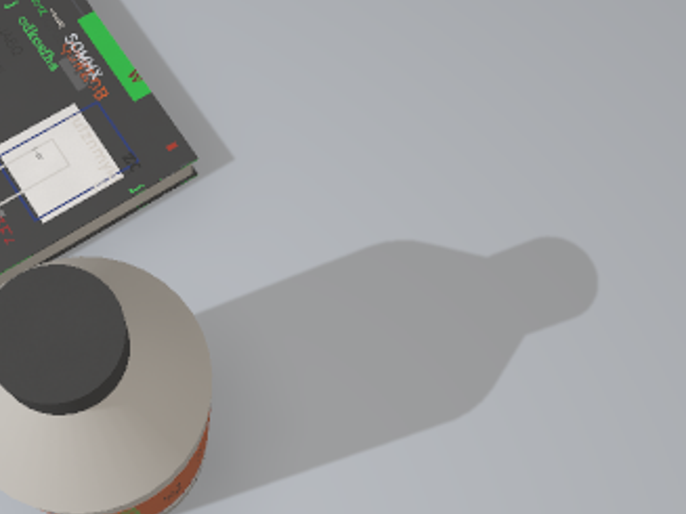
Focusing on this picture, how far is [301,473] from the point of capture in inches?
12.27

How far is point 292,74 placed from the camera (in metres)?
0.371

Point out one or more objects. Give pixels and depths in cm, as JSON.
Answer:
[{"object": "bottle", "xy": [72, 368], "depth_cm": 16.5}]

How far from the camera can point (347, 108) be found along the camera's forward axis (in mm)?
369

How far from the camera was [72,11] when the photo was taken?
348 mm

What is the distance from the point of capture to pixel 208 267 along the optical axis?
33.4 cm

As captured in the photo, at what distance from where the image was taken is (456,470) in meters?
0.322

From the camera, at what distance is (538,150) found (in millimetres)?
377

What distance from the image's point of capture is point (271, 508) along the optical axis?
1.001 ft
